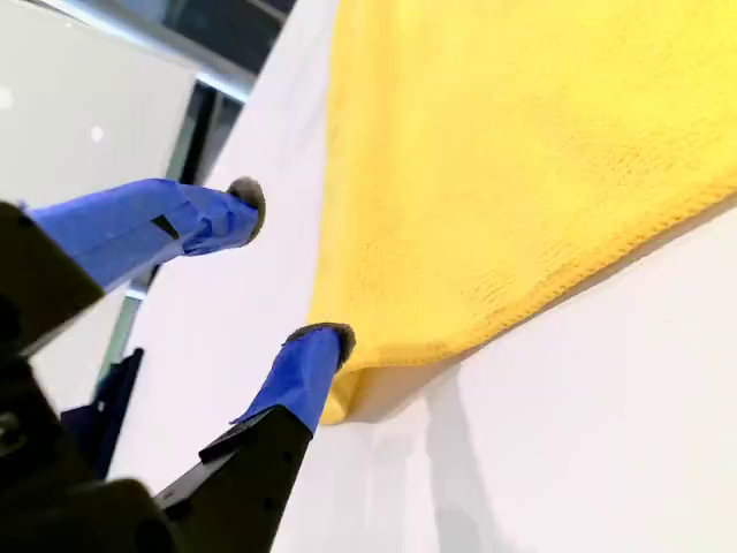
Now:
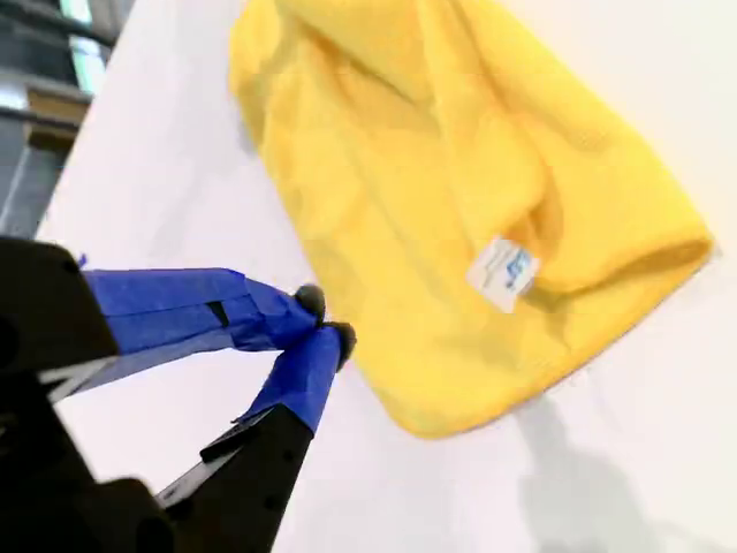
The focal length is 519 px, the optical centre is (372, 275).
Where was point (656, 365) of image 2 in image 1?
[593, 315]
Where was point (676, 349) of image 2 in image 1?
[624, 293]
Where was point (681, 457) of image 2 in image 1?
[590, 452]
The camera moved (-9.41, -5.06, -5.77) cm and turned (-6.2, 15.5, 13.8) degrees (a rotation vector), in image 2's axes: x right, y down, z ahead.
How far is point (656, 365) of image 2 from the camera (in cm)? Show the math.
In image 1: (593, 315)
Lens distortion: small
Without the rotation = (593, 315) rotated by (6.2, -15.5, -13.8) degrees = (439, 224)
Parallax in x = 439 - 656 = -217 px
Pixels from centre = 439 - 372 = 67 px
Depth = (focal length * move right - pixels from centre * move ahead) / parallax = (519 * (-9.41) - 67 * (-5.77)) / (-217) = (-4883.79 - (-386.59)) / (-217) = -4497.2 / (-217) = 20.7 cm
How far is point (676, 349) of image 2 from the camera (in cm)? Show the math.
In image 1: (624, 293)
Lens distortion: small
Without the rotation = (624, 293) rotated by (6.2, -15.5, -13.8) degrees = (460, 198)
Parallax in x = 460 - 676 = -216 px
Pixels from centre = 460 - 372 = 88 px
Depth = (focal length * move right - pixels from centre * move ahead) / parallax = (519 * (-9.41) - 88 * (-5.77)) / (-216) = (-4883.79 - (-507.76)) / (-216) = -4376.03 / (-216) = 20.3 cm
